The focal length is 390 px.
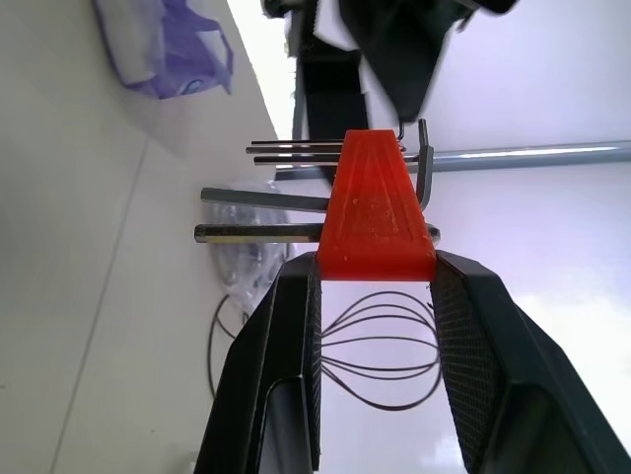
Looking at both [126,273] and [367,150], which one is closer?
[367,150]

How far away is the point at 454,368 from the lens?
7.7cm

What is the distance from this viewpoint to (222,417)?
0.189 ft

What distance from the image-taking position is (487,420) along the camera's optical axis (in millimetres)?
63

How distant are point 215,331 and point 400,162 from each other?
14.99 inches

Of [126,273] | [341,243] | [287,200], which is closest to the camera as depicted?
[341,243]

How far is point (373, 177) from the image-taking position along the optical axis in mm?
115

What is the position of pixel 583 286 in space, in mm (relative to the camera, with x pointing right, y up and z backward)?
(549, -103, -783)

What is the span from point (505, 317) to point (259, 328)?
0.043 metres

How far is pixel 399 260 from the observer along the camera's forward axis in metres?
0.093

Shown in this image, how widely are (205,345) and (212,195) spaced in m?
0.318

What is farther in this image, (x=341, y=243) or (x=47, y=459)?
(x=47, y=459)

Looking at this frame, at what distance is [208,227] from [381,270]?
5.0cm

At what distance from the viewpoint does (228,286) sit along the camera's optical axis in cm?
47.7

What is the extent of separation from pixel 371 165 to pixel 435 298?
0.047 m

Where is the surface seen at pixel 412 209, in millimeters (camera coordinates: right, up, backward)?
(27, 7, -103)

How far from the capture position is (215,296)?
458mm

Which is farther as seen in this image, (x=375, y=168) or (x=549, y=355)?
(x=375, y=168)

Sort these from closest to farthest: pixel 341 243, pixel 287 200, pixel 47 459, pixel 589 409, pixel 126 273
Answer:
pixel 589 409 < pixel 341 243 < pixel 287 200 < pixel 47 459 < pixel 126 273

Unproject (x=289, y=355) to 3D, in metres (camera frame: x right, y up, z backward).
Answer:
(-0.004, -0.019, -0.063)

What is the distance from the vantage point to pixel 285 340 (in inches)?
2.59

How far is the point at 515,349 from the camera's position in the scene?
0.062 metres

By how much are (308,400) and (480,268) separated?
45 mm
